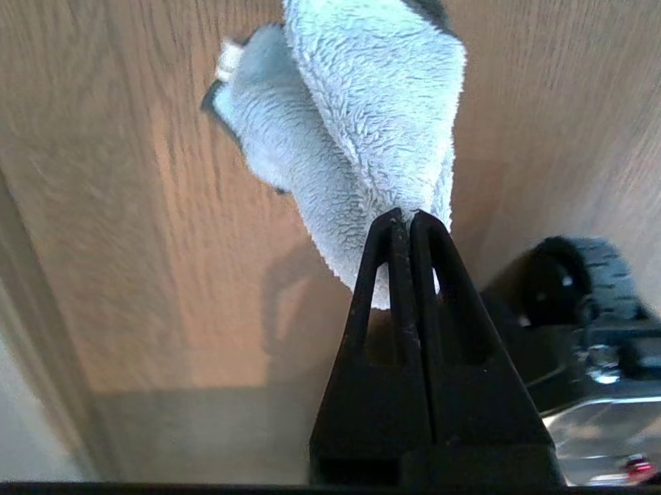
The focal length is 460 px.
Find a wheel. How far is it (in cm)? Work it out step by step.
Location: (577, 267)
Edges: (521, 283), (631, 275)
Span in pixels = √((631 - 521)² + (283 - 275)²) = 110 px
Real span ≈ 12.4 cm
Distance = focal length × real span / span in pixels = 460 × 12.4 / 110 = 51.9 cm
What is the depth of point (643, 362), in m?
0.382
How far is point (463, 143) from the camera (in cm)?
46.0
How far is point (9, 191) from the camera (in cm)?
42.3
